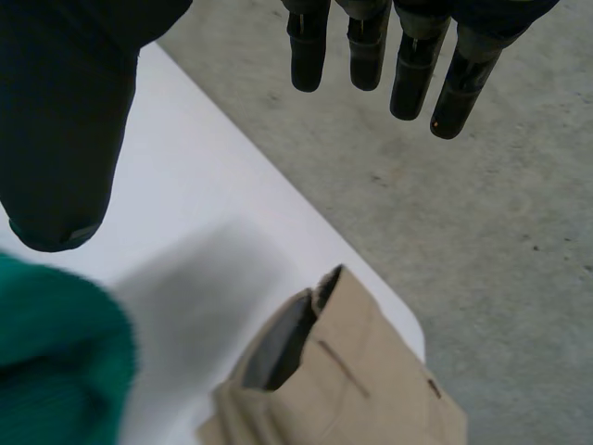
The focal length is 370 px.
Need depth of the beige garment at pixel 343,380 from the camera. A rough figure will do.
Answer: 9 in
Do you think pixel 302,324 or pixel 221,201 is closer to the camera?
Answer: pixel 302,324
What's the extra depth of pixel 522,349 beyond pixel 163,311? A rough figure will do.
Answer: 12 in
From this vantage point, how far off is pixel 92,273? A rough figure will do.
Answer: 10 in
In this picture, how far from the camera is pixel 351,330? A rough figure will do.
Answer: 10 in
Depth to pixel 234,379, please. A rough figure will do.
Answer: 9 in
